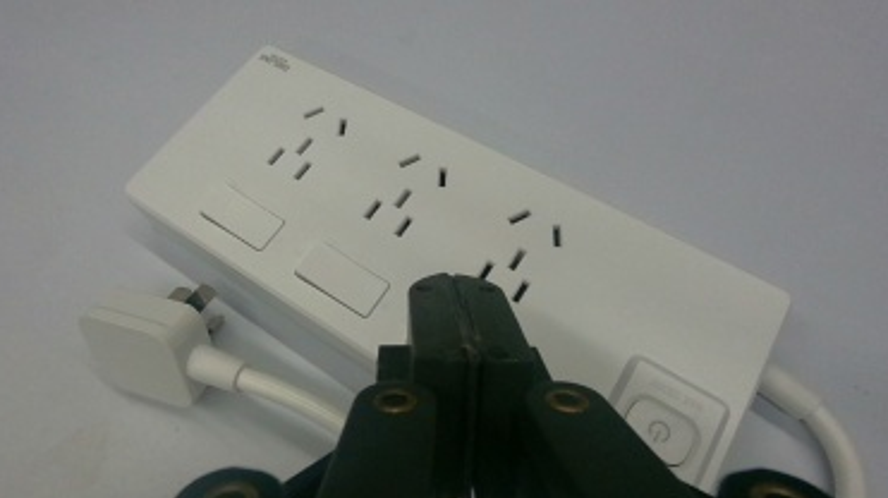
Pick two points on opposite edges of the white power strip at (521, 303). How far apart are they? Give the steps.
True size ≈ 21.2 cm
Edge pixels: (172, 138), (746, 409)
Apparent size = sqrt((746 - 172)^2 + (409 - 138)^2) = 635 px
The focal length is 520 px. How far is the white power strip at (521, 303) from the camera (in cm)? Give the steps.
Distance from the camera = focal length * true size / apparent size = 520 * 21.2 / 635 = 17.4 cm
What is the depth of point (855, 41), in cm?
22.2
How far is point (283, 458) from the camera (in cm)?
17.1
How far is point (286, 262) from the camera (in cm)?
17.2
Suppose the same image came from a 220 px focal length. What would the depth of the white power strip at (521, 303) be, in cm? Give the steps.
Distance from the camera = focal length * true size / apparent size = 220 * 21.2 / 635 = 7.3 cm
